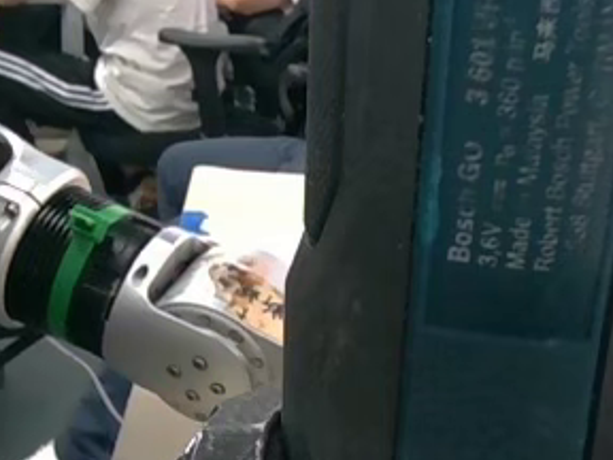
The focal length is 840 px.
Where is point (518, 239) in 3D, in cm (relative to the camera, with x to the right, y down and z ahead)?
(1.6, 0.1, 6.0)

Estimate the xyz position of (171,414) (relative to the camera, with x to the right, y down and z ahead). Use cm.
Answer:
(-5.6, 7.9, 36.1)

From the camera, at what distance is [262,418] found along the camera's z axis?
0.252 ft

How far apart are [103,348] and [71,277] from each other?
2.7 centimetres

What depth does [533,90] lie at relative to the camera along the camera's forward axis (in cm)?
5.9

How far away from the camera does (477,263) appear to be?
0.06 m

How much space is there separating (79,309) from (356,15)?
10.33 inches

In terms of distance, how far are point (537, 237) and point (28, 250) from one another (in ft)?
0.91

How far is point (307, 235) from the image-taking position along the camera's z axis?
7.0cm

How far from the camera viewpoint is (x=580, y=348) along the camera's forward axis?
0.06 metres

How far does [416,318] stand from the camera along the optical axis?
0.206 feet

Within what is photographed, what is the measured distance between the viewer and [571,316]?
6.0 centimetres

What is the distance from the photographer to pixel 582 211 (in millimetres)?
59

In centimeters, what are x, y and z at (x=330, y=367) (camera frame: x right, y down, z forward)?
(0.2, 1.1, 6.8)

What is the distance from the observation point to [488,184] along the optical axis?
6.0cm
